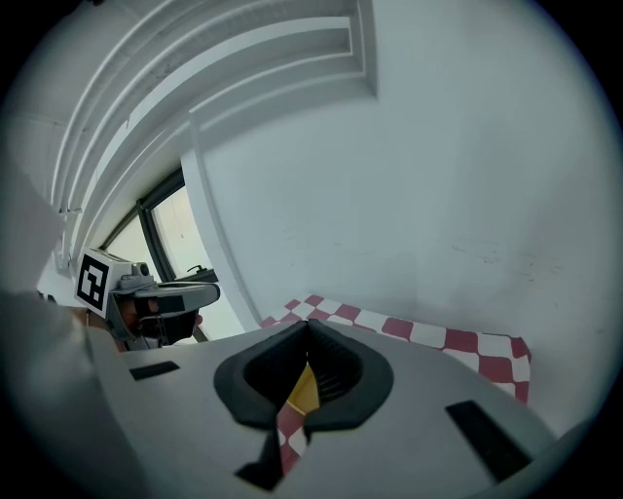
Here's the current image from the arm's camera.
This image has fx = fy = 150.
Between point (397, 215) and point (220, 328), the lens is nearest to point (397, 215).
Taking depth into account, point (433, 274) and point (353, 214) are 56 cm apart.
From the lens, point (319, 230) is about 68 cm away.
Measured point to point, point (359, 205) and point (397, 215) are 20 cm apart.
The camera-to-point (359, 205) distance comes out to 64 cm.
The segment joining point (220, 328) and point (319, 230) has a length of 135 cm.
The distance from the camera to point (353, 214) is 65 cm.
